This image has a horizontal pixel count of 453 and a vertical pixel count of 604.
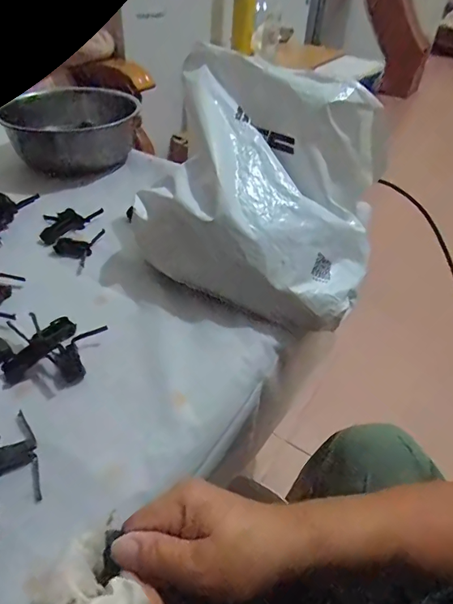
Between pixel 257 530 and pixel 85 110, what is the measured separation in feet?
2.566

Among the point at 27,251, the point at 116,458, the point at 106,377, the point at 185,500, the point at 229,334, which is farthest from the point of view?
the point at 27,251

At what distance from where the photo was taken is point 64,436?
1.152ft

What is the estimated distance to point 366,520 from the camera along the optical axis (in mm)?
275

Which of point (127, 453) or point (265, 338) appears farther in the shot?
point (265, 338)

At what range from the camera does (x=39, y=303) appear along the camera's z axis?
470mm

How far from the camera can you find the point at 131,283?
505 millimetres

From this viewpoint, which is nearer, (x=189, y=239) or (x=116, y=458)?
(x=116, y=458)

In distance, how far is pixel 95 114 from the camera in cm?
78.7

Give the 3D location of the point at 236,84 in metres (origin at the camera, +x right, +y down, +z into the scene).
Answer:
(0.013, -0.272, 0.513)

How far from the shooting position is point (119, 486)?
325 mm

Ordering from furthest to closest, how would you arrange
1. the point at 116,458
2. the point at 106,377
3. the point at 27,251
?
the point at 27,251
the point at 106,377
the point at 116,458

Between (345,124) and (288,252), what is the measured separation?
0.182 meters

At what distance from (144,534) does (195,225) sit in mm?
304

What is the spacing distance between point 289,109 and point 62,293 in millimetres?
350

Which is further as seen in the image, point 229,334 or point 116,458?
point 229,334

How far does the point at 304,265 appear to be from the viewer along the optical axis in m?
0.452

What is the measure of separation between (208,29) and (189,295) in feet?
5.923

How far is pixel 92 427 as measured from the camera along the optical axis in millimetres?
361

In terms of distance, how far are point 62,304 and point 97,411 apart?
15.5 centimetres

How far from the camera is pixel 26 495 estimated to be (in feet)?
1.028

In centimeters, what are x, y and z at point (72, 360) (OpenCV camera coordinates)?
(-15.3, 5.8, 40.6)

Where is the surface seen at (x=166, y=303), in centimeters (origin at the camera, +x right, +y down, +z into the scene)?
(-7.0, 0.2, 47.6)
